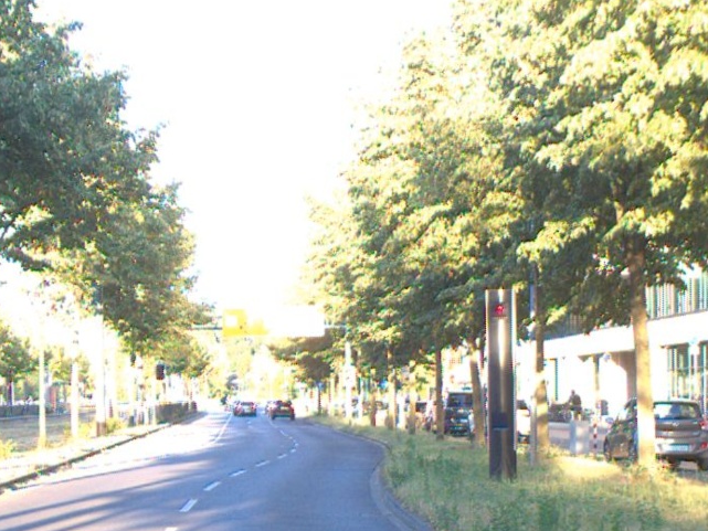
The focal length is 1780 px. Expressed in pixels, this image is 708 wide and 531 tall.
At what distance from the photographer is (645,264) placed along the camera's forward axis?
31242 millimetres

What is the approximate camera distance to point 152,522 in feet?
77.0

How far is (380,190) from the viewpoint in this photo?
37.9 m

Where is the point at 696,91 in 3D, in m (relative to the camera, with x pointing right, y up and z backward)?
(3.29, 1.60, -17.47)

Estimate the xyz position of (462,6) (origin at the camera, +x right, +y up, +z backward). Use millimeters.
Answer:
(2275, 5233, -38387)

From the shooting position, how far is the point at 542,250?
27.0 meters

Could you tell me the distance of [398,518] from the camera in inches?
988

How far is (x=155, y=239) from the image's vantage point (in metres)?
59.9

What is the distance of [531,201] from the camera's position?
27.5m

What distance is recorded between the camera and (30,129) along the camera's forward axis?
27762mm

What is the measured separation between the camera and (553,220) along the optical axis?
27.3 m

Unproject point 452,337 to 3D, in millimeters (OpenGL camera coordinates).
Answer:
(2784, -1982, -51083)
